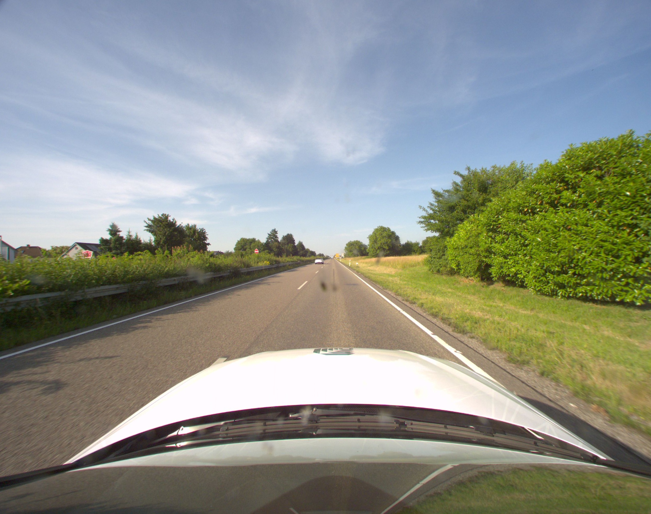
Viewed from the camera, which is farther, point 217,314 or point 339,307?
point 339,307

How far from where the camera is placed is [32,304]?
5268mm

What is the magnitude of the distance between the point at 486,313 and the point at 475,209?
1169cm

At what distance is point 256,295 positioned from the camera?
10001 millimetres

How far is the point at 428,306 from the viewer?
299 inches

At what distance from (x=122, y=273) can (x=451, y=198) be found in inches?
711

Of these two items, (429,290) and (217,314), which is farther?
(429,290)

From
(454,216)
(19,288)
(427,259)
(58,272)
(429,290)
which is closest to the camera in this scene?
(19,288)

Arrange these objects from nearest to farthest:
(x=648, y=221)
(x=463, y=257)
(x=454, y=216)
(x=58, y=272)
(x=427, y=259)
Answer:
1. (x=648, y=221)
2. (x=58, y=272)
3. (x=463, y=257)
4. (x=454, y=216)
5. (x=427, y=259)

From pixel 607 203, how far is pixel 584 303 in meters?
2.79

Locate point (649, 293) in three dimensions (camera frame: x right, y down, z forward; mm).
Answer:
(7465, 882, 5684)

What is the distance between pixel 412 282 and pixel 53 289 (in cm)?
1487

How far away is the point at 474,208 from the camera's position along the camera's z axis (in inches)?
628

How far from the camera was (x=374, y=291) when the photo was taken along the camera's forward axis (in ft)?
35.2

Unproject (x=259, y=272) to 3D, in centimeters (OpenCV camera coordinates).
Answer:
(-632, 151, 2172)

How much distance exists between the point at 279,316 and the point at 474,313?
16.8 feet

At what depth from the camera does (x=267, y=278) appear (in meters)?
18.8

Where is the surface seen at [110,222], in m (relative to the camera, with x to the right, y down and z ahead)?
(-27.42, -4.05, 30.44)

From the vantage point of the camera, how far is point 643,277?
5.63 meters

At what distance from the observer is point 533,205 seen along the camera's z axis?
7.86 meters

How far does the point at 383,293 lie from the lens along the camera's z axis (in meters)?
10.4

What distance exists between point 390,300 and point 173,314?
6769 millimetres

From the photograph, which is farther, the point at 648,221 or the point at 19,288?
the point at 648,221
